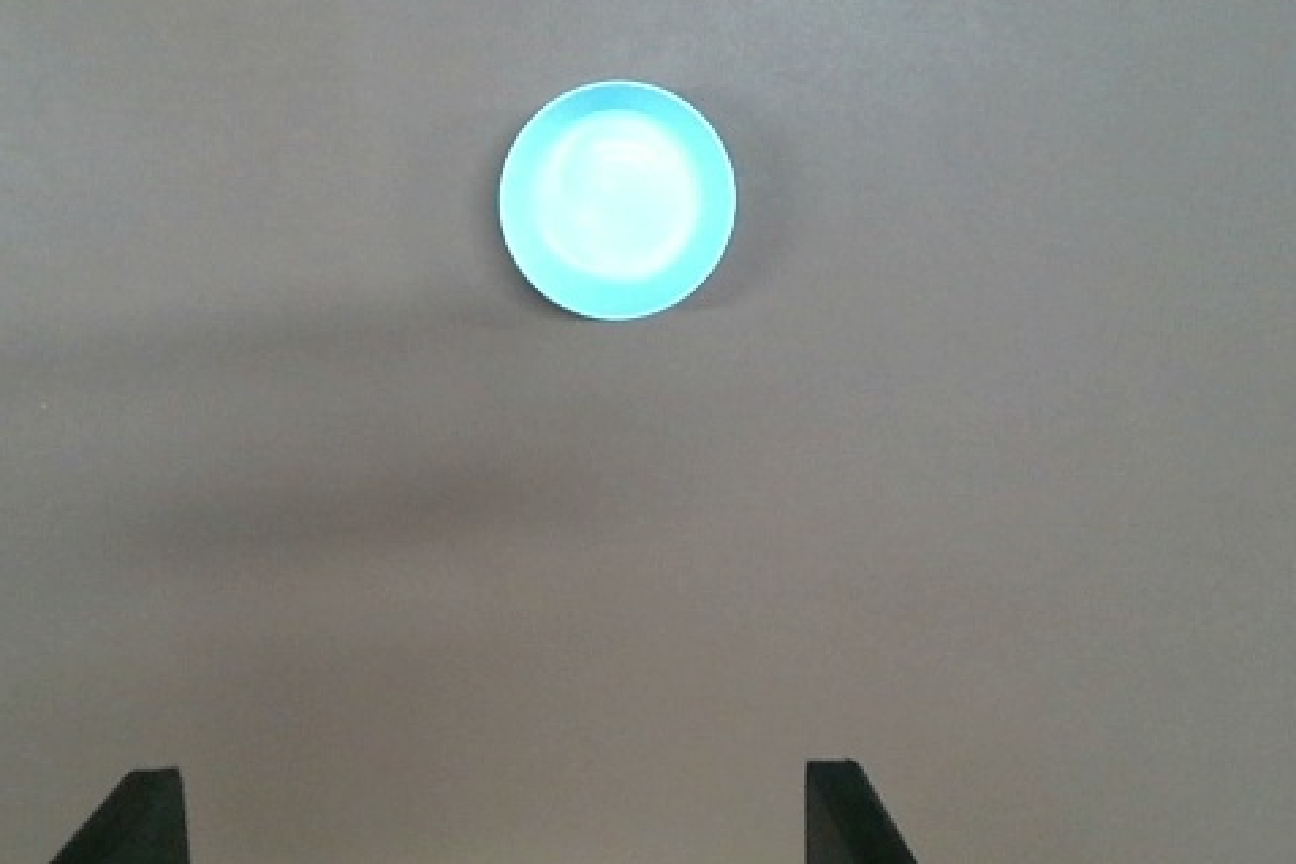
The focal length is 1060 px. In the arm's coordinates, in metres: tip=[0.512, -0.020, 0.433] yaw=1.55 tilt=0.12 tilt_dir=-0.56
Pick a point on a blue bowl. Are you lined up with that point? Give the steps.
Blue bowl: at (618, 183)
Spot straight below the gripper: (589, 332)
Offset right in the picture ≈ 0.016 m
Offset up in the picture ≈ 0.081 m
Picture right, in the arm's axes = (cos(yaw), sin(yaw)) = (cos(1.55), sin(1.55)) = (0.021, 1.000)
Picture up, in the arm's axes = (-sin(yaw), cos(yaw)) = (-1.000, 0.021)
Move = offset right × picture right + offset up × picture up = 0.016 × (0.021, 1.000) + 0.081 × (-1.000, 0.021) = (-0.081, 0.018) m
Goal = tip + move = (0.512, -0.020) + (-0.081, 0.018) = (0.431, -0.002) m
Distance to move = √((-0.081)² + 0.018²) = 0.083 m
Lined up (within 0.02 m)? 0.083 ≥ 0.02, so no
